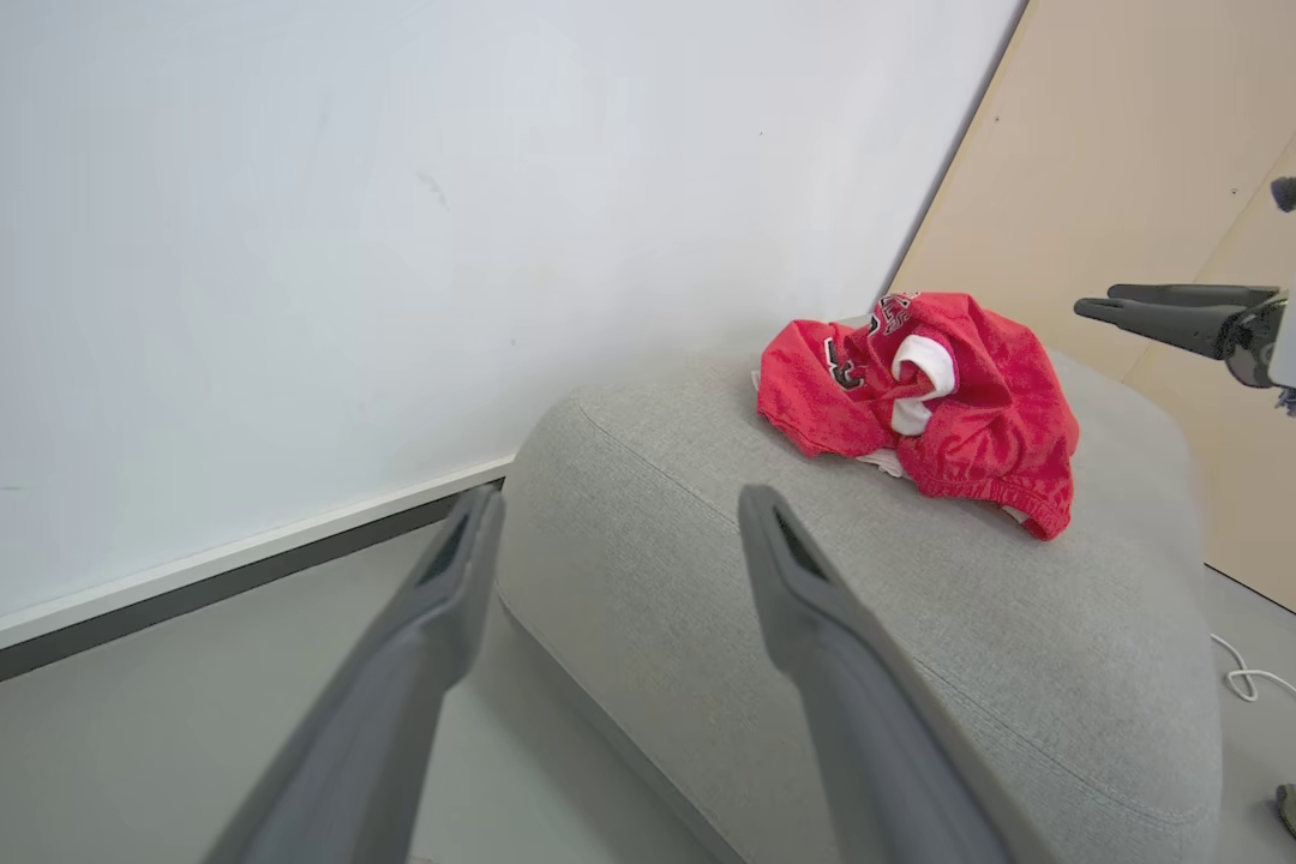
1. What's the actual width across the clothing at (x=917, y=383)?
a: 14.3cm
b: 3.6cm
c: 7.2cm
d: 1.8cm
a
2. Where along the depth axis is the beige panel at (x=1158, y=120), counting from the camera?
a: 66.3cm
b: 186.3cm
c: 39.6cm
d: 111.2cm
d
